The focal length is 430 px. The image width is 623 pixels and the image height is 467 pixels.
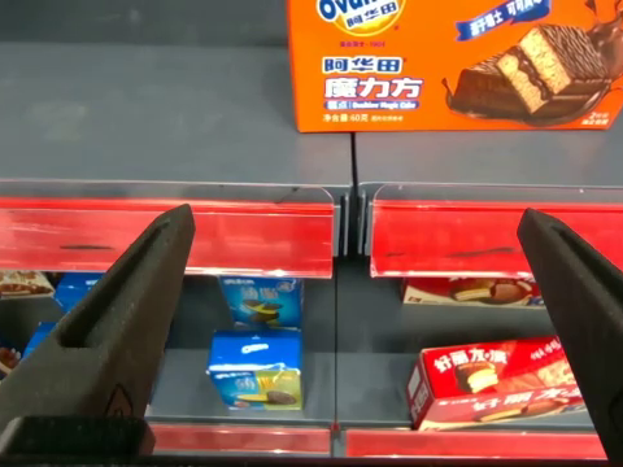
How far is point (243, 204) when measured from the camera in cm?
21.1

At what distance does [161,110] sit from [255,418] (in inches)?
16.11

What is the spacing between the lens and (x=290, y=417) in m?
0.528

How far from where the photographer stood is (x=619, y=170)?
20.8cm

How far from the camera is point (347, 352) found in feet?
1.900

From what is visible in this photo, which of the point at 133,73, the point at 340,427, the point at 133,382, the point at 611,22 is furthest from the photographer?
the point at 340,427

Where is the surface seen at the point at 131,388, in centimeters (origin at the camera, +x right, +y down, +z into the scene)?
(-3.5, 3.0, 8.3)

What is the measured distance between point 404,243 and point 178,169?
0.122 m

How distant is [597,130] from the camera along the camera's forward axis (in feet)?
0.754

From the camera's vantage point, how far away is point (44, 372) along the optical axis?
0.232 ft

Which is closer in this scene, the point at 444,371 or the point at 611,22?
the point at 611,22

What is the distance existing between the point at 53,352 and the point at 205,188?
146 millimetres

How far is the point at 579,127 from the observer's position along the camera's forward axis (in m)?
0.229

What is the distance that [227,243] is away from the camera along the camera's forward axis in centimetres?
21.9

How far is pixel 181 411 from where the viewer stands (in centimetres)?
53.4

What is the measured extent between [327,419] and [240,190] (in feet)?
1.345

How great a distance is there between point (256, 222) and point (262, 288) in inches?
12.87

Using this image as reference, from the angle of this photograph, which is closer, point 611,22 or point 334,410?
point 611,22

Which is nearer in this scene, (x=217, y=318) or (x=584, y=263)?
(x=584, y=263)

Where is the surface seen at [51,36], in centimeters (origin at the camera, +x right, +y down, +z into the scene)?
(-18.5, -14.0, 30.8)

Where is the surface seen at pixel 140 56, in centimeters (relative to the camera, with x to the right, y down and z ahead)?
(-11.4, -11.9, 28.9)

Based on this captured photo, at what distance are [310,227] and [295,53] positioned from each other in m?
0.083

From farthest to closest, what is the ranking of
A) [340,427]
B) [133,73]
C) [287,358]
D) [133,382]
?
[340,427] > [287,358] > [133,73] > [133,382]
